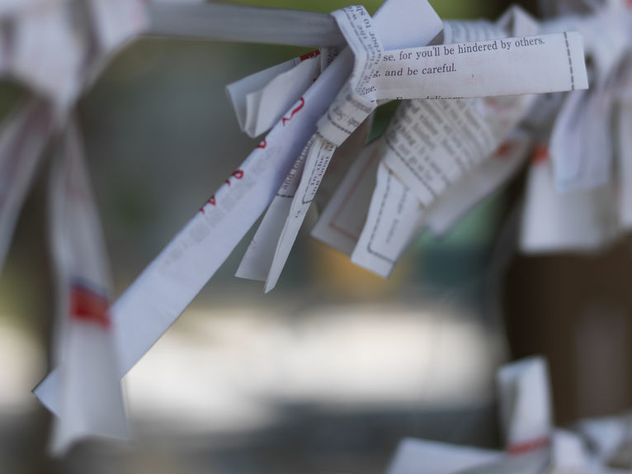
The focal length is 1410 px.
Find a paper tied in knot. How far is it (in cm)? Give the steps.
Position in the image: (357, 80)
Endpoints: (338, 145), (365, 9)
Size in the image = √((365 − 338)² + (145 − 9)²) = 139 px
Physical size ≈ 3.4 cm
Distance from the camera = focal length × physical size / size in the image = 1410 × 3.4 / 139 = 34.5 cm
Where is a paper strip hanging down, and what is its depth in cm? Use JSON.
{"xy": [242, 196], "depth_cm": 35.0}
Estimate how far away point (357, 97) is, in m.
0.34
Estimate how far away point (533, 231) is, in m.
0.45
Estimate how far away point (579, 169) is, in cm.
42.9
